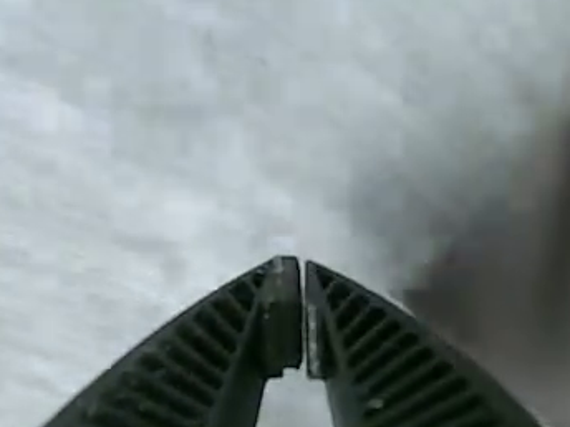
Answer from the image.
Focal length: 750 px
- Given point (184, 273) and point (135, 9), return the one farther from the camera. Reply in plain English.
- Depth comparison of point (184, 273) and point (135, 9): the farther is point (184, 273).
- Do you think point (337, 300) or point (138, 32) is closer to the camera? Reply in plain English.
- Between point (337, 300) and point (138, 32), the one that comes first in depth is point (337, 300).
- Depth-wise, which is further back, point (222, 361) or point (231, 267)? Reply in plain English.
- Looking at point (222, 361) and point (231, 267), the one further back is point (231, 267).
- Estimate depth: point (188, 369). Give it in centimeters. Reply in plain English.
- Point (188, 369) is at a depth of 9.9cm.
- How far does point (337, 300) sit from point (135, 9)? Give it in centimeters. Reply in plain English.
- The vector from point (135, 9) to point (337, 300) has a length of 7.0cm.
